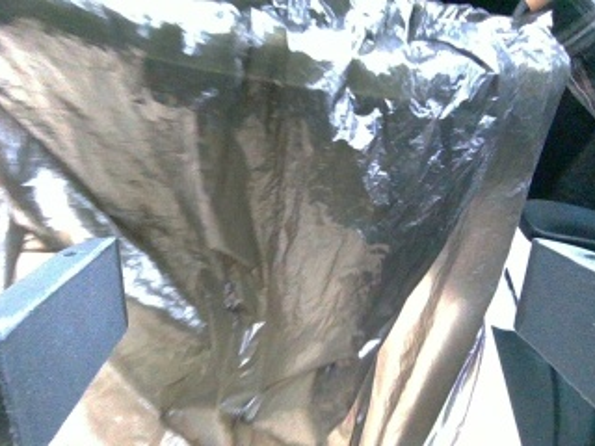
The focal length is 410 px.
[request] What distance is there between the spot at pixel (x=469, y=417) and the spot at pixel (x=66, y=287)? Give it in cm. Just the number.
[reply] 25
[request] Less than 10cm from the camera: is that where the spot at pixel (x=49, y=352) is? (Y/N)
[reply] Y
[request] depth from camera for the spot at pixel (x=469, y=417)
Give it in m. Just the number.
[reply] 0.24
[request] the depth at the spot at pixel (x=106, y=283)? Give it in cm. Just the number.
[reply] 8
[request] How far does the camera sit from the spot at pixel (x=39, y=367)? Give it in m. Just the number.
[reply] 0.06
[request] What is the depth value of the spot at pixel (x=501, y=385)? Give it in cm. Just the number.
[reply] 27
